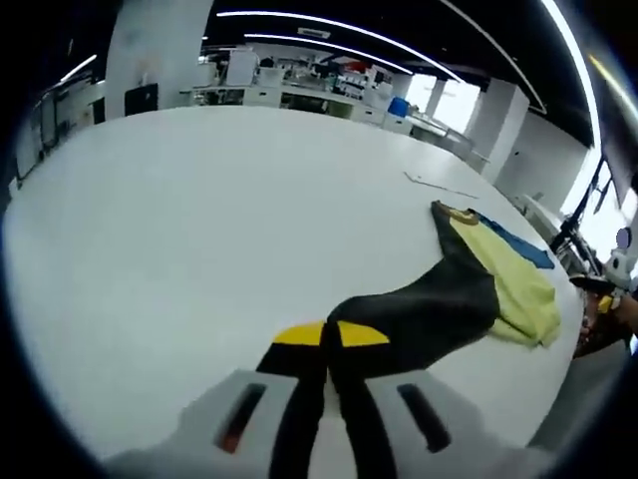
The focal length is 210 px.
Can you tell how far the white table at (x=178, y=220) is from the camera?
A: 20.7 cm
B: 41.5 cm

A

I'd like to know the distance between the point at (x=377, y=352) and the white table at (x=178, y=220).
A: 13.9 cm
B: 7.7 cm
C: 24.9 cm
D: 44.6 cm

C

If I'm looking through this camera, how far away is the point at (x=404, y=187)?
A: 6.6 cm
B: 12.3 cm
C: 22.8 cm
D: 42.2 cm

D

